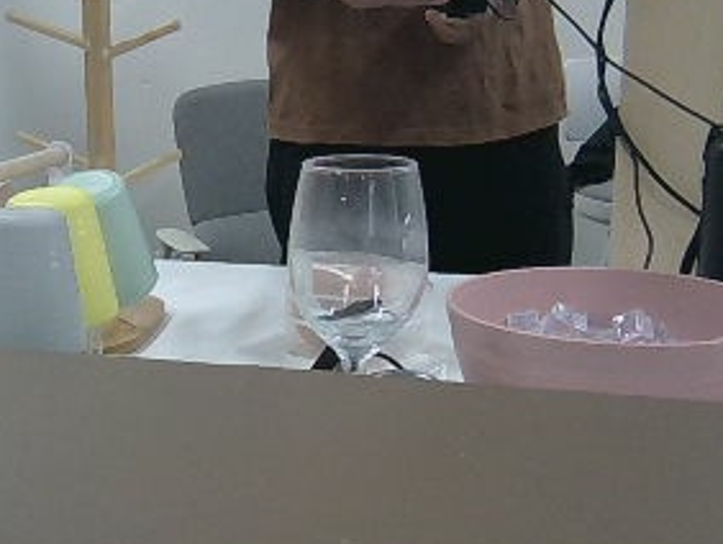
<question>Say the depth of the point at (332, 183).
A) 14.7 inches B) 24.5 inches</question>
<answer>B)</answer>
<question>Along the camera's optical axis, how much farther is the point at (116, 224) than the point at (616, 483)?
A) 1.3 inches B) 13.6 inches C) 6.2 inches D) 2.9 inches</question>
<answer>B)</answer>
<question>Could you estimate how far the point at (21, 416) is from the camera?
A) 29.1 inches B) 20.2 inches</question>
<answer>B)</answer>
